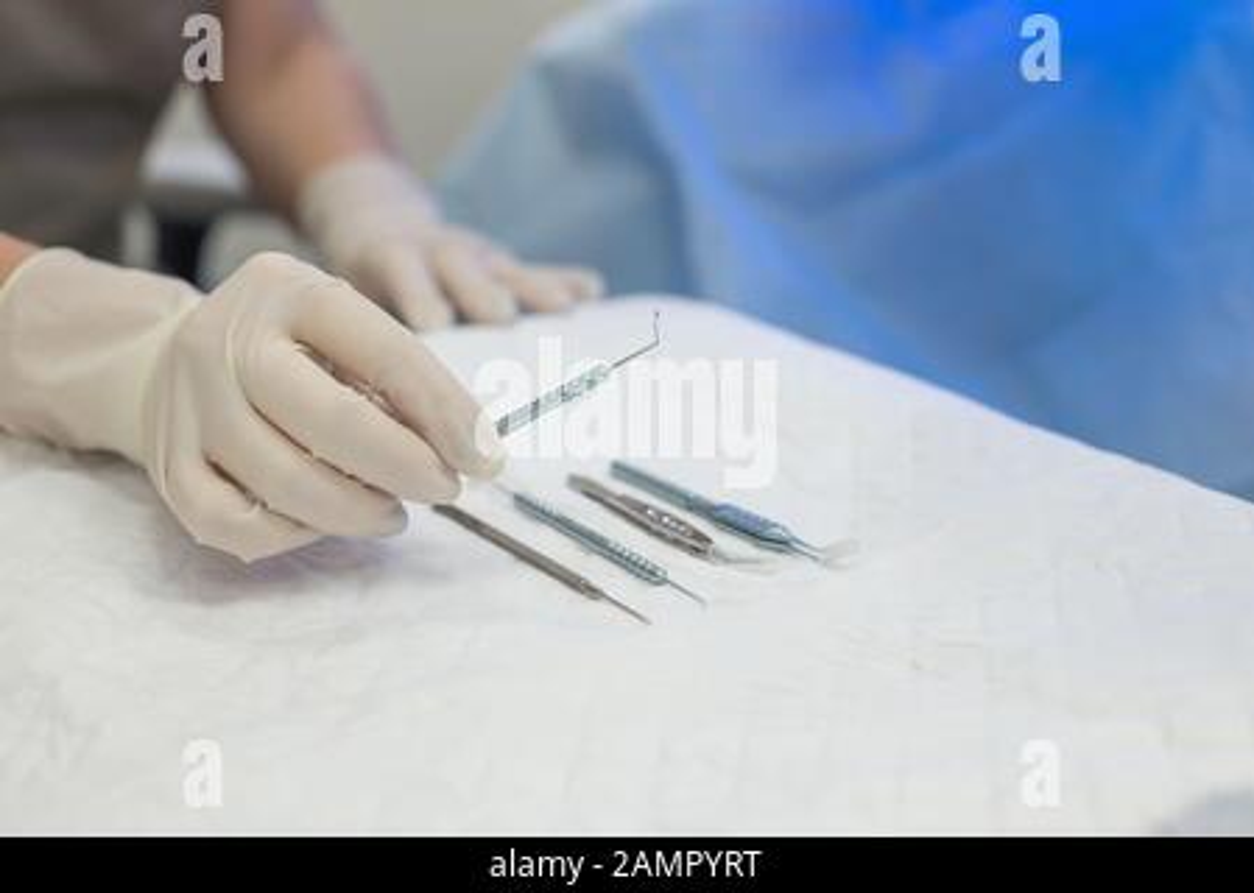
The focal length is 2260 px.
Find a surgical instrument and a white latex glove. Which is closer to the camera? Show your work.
Surgical instrument: at (733, 517), depth ≈ 96.5 cm
White latex glove: at (423, 252), depth ≈ 130.2 cm
Comparison: 96.5 < 130.2
Closer to the camera: surgical instrument
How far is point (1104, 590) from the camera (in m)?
0.905
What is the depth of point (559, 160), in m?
1.475
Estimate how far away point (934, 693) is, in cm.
84.0
